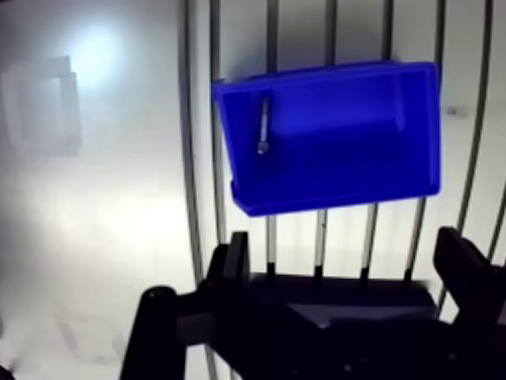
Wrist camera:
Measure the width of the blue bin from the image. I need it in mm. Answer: 107mm
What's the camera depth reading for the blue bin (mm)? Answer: 297mm
